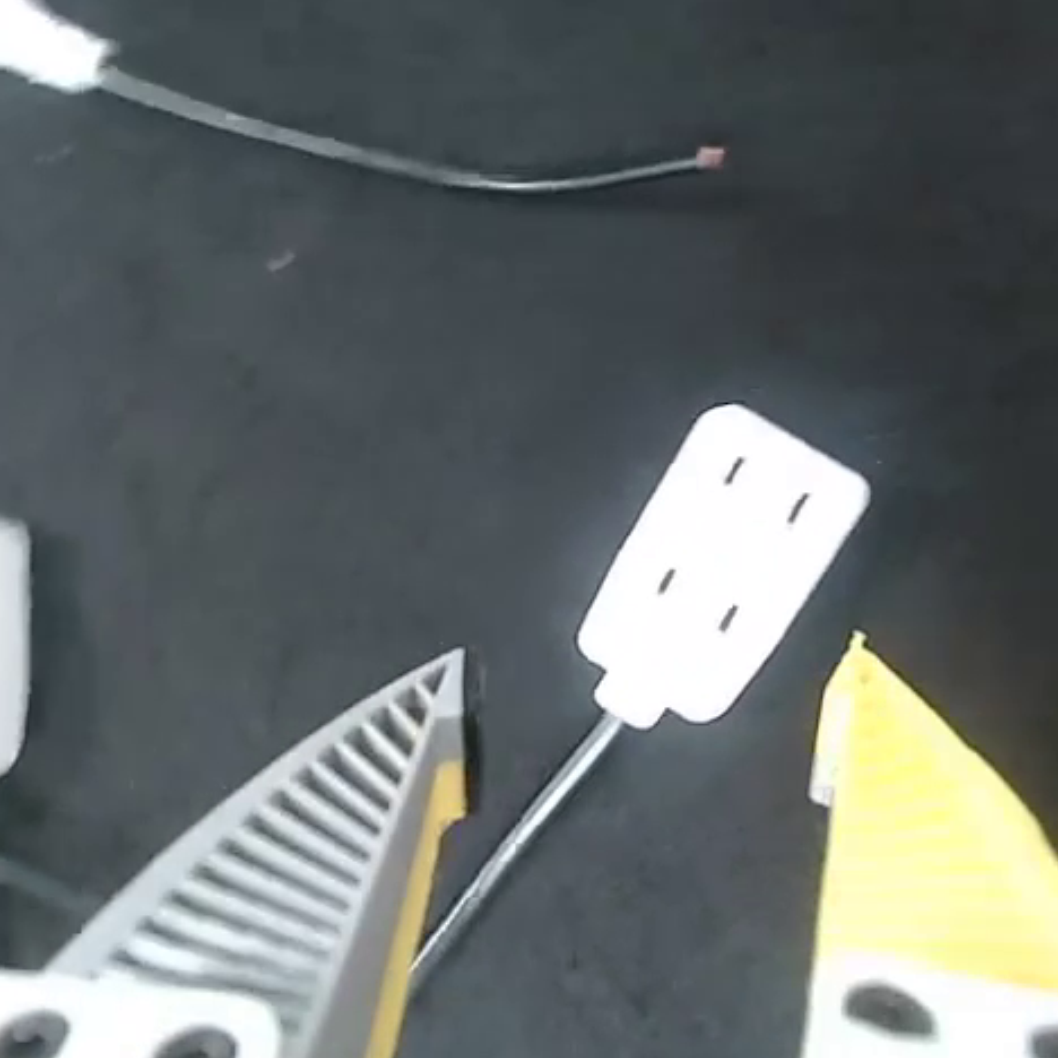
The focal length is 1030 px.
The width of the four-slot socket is 3 centimeters.
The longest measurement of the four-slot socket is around 6 centimeters.
